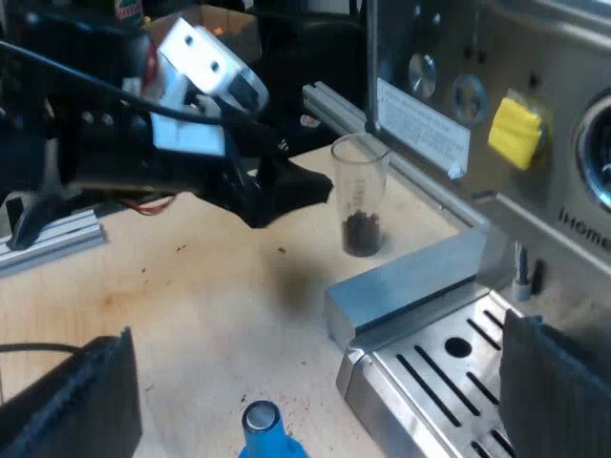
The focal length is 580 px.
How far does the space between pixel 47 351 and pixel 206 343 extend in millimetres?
140

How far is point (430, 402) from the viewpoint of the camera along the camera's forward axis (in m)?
0.380

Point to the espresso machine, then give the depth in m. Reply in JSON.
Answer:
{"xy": [477, 86], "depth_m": 0.232}

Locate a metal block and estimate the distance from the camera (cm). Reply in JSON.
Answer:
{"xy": [410, 281], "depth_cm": 47.6}

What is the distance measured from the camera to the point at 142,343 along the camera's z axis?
513mm

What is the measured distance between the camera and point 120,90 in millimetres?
346

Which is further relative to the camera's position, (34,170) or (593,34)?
(34,170)

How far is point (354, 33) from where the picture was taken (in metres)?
1.091

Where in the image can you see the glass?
[361,205]

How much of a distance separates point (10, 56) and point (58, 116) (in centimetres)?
4.4

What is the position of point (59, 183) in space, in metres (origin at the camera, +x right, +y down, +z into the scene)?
(-0.159, -0.035, 0.367)

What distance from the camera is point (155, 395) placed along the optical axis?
46.8 cm

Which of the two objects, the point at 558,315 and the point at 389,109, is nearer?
the point at 389,109

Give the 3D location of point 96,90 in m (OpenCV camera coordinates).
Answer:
(-0.127, -0.087, 0.344)

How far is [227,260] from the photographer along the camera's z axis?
1.950 ft

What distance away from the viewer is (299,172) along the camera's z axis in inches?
17.28

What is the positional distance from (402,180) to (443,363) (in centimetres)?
30.9

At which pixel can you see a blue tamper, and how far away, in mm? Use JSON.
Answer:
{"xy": [263, 428], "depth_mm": 361}

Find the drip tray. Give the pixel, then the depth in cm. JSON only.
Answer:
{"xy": [449, 372], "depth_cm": 39.8}

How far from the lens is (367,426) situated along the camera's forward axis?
1.384 feet

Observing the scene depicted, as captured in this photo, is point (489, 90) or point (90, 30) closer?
point (489, 90)

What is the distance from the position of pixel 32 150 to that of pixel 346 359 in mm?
247
